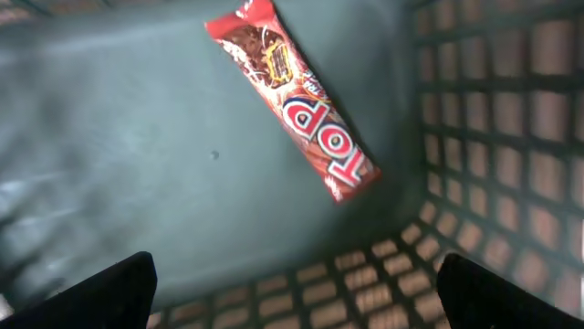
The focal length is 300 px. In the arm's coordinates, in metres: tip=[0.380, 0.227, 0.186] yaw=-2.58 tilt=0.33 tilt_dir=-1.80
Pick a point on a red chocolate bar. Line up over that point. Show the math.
Red chocolate bar: at (297, 96)
Spot straight below the gripper: (246, 162)
Offset right in the image ≈ 0.038 m
Offset up in the image ≈ 0.055 m
Image right, in the arm's axes = (cos(yaw), sin(yaw)) = (cos(-2.58), sin(-2.58)) = (-0.846, -0.533)
Image up, in the arm's axes = (-sin(yaw), cos(yaw)) = (0.533, -0.846)
Move = offset right × image right + offset up × image up = 0.038 × (-0.846, -0.533) + 0.055 × (0.533, -0.846) = (-0.003, -0.067) m
Goal = tip + move = (0.380, 0.227) + (-0.003, -0.067) = (0.377, 0.160) m
Length of the move = √((-0.003)² + (-0.067)²) = 0.067 m
Lined up to begin with (within 0.02 m)? 0.067 ≥ 0.02, so no
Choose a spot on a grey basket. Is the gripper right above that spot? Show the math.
Grey basket: at (511, 137)
Spot straight below the gripper: (246, 162)
Offset right in the image ≈ 0.171 m
Offset up in the image ≈ 0.029 m
Image right, in the arm's axes = (cos(yaw), sin(yaw)) = (cos(-2.58), sin(-2.58)) = (-0.846, -0.533)
Image up, in the arm's axes = (-sin(yaw), cos(yaw)) = (0.533, -0.846)
Move = offset right × image right + offset up × image up = 0.171 × (-0.846, -0.533) + 0.029 × (0.533, -0.846) = (-0.129, -0.116) m
Goal = tip + move = (0.380, 0.227) + (-0.129, -0.116) = (0.251, 0.111) m
Length of the move = √((-0.129)² + (-0.116)²) = 0.173 m
Lined up (within 0.02 m)? 0.173 ≥ 0.02, so no
